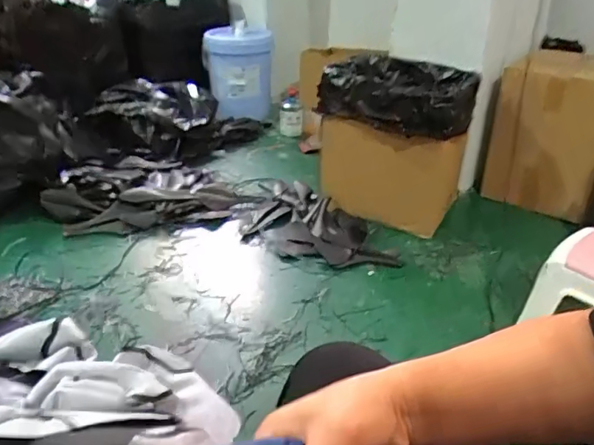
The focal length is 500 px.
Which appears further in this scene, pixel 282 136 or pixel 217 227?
pixel 282 136

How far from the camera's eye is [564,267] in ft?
3.397

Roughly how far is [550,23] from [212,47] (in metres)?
1.182

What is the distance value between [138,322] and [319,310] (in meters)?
0.408

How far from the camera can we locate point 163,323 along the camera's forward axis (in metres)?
1.114

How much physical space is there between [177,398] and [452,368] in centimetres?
69.0

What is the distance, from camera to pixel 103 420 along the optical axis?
809 millimetres

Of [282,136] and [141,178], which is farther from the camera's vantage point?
[282,136]

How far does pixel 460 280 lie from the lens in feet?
4.218

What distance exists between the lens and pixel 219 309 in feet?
3.854

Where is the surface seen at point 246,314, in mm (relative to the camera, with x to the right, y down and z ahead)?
(-115, 210, 1154)

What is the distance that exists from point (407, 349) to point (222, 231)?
648 mm

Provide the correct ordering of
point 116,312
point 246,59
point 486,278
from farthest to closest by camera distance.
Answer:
1. point 246,59
2. point 486,278
3. point 116,312

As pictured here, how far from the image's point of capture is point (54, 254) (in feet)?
4.317

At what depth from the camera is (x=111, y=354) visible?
3.400 feet

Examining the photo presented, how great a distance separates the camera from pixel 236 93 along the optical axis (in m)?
2.072

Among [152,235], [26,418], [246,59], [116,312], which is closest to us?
[26,418]

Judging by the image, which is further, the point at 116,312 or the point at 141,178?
the point at 141,178

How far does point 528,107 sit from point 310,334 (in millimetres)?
881

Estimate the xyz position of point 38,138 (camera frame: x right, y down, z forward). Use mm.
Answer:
(-724, -235, 1414)

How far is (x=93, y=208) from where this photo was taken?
1440 millimetres

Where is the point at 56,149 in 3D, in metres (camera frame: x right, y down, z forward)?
(-0.703, -0.214, 1.473)

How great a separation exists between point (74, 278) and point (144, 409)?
0.509 meters
